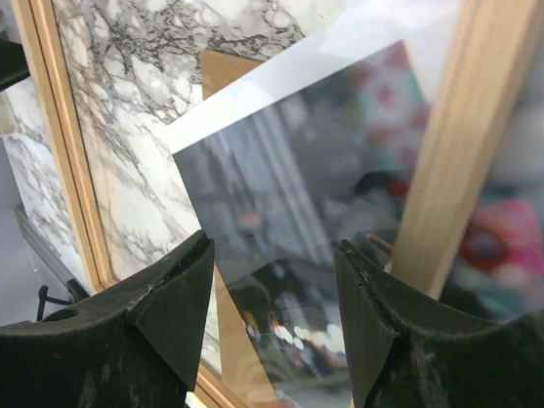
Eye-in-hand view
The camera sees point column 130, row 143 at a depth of 29 centimetres.
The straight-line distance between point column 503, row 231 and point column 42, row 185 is 53 centimetres.
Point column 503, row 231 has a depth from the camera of 12 centimetres.
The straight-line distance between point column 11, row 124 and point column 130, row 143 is 27 centimetres.
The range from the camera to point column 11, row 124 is 46 centimetres.
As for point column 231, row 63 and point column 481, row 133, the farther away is point column 231, row 63.
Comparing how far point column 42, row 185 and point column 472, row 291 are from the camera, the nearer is point column 472, row 291.
